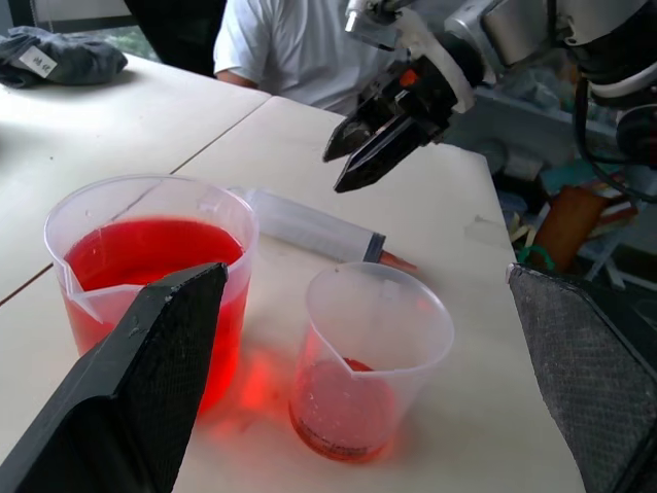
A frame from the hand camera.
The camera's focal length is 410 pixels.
From the viewpoint of this photo, the point at x=198, y=162 is 461mm away.
Of the point at x=538, y=58 and the point at x=54, y=412, the lower depth value goes to the point at x=54, y=412.
Looking through the camera, the point at x=562, y=393 is about 79mm away.
The point at x=450, y=94 lies at roughly 295mm from the camera.
The point at x=316, y=239 sits 360mm from the camera.
Seen from the camera, the point at x=549, y=344 lies at a depth of 82mm.
The estimated distance from the point at x=450, y=94 to the point at x=562, y=393 is 261mm.
The 3D distance between the point at x=549, y=344 and the point at x=198, y=162 comes to 440mm.
